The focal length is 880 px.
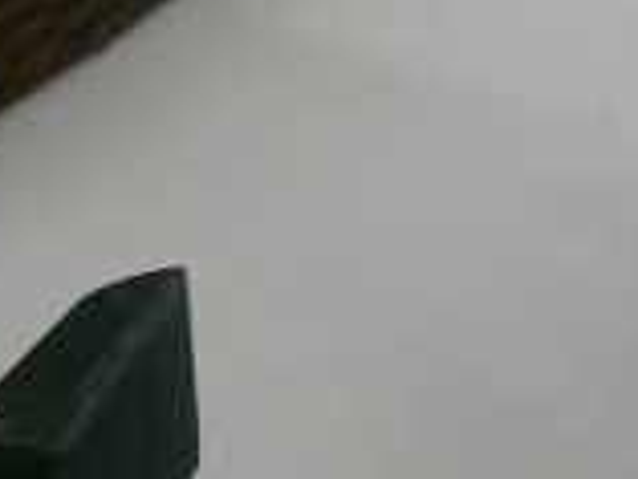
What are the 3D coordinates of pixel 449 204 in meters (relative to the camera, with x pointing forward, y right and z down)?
(0.277, 0.042, -0.011)

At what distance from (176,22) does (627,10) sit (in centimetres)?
18.7

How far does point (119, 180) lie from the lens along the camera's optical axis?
32.9cm

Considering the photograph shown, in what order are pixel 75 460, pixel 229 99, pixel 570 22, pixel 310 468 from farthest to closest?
pixel 229 99, pixel 570 22, pixel 310 468, pixel 75 460

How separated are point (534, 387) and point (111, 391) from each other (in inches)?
6.62

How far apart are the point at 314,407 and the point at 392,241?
0.06m

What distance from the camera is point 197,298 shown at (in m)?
0.28

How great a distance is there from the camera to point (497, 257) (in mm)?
258

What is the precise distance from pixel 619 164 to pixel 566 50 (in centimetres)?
6.2

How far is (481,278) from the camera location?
25.4 cm

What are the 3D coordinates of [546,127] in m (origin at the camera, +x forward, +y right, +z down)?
(0.289, 0.076, -0.037)

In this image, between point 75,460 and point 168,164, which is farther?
point 168,164

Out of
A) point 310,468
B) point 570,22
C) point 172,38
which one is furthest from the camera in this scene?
point 172,38

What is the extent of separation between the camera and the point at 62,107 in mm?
369

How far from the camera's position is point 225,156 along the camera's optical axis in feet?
1.06

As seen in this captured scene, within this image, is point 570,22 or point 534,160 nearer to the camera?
point 534,160

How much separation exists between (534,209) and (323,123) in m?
0.09

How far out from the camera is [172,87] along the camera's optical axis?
0.36 m

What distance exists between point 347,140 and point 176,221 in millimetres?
65

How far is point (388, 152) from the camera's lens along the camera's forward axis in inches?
11.86

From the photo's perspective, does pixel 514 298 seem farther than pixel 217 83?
No

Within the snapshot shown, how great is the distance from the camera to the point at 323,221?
0.944ft

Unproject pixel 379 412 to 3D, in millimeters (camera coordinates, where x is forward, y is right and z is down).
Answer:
(234, 17, 46)
